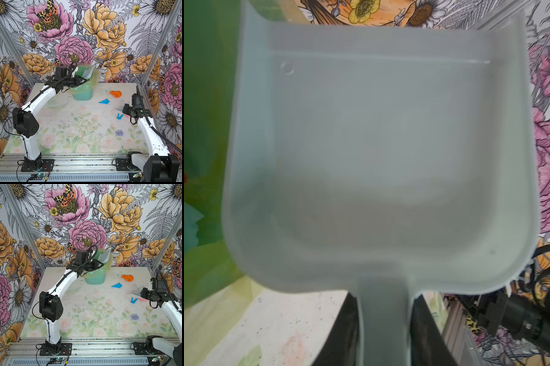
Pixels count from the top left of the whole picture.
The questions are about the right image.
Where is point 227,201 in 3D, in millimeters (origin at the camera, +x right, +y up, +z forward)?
(-51, -6, 82)

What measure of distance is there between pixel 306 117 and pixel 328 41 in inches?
1.22

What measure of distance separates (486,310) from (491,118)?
0.354m

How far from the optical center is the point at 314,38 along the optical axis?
8.7 cm

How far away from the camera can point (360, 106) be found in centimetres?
8.5

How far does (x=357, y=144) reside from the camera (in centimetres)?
8.5

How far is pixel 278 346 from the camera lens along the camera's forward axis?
326 mm

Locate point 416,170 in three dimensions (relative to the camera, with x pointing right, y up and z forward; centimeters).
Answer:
(2.0, 0.5, 8.3)

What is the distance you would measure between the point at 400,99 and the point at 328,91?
30 mm

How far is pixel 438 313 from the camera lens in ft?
2.048

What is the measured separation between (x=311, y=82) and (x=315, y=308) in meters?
0.389

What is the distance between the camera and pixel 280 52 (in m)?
0.088

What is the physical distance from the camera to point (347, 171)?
86 mm

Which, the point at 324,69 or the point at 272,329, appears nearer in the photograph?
the point at 324,69

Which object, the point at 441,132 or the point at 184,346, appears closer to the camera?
the point at 441,132

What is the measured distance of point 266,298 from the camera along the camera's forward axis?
33.5 centimetres

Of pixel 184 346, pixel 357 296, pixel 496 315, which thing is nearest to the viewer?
pixel 357 296
